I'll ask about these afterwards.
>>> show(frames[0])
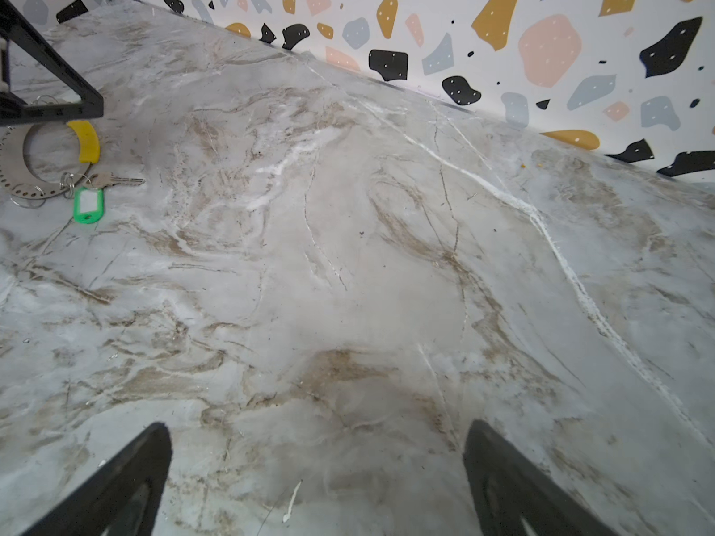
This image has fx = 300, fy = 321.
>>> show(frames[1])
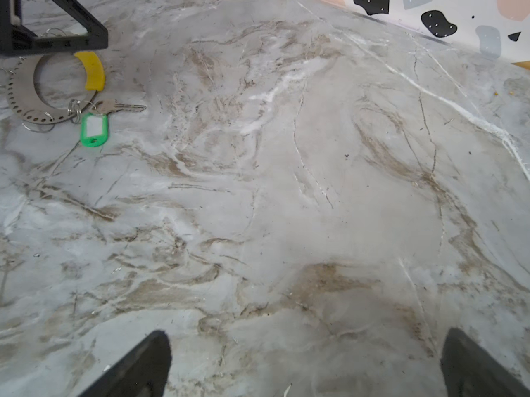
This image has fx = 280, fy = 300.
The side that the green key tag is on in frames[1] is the left.
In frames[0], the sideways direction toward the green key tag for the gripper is left.
